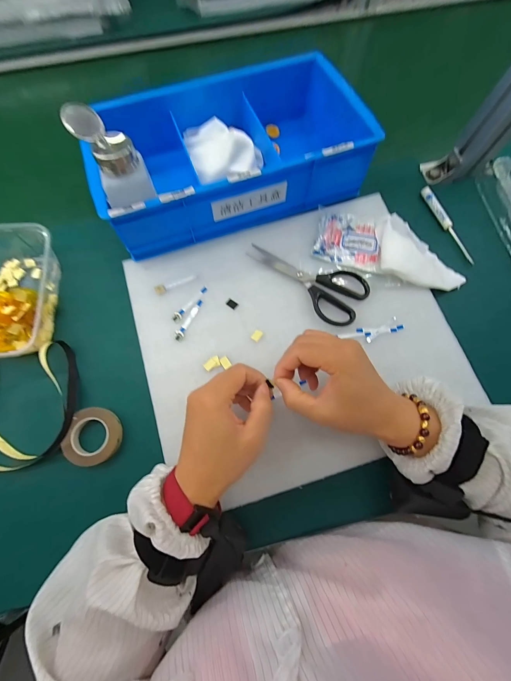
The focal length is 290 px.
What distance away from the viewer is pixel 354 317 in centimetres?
36.0

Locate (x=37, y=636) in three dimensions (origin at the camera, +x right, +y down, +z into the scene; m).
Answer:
(-0.190, 0.256, 0.245)

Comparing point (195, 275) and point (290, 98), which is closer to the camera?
point (195, 275)

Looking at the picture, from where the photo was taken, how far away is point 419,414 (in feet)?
0.910

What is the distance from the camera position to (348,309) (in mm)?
362

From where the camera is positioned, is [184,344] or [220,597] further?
[184,344]

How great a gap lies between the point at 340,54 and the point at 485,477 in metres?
0.853

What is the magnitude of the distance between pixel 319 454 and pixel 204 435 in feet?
0.527

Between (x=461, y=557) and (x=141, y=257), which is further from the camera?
(x=141, y=257)

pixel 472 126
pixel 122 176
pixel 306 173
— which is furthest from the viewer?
pixel 472 126

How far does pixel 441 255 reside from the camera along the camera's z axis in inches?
16.80

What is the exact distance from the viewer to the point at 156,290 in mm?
372

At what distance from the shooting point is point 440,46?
524mm

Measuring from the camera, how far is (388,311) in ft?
1.226

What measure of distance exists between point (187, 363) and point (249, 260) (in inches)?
6.27

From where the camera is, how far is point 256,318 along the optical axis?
0.365 meters

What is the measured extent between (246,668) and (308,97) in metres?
0.660

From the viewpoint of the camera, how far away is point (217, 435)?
24.7 cm

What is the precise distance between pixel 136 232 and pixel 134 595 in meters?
0.365

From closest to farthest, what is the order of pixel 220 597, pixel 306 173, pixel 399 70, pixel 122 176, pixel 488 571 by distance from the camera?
pixel 488 571 → pixel 220 597 → pixel 122 176 → pixel 306 173 → pixel 399 70

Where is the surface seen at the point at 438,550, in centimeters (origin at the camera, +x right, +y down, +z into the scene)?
(15.4, 17.8, 24.9)

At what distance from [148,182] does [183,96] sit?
0.252m

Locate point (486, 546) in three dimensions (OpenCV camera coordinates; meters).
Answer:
(0.200, 0.179, 0.257)
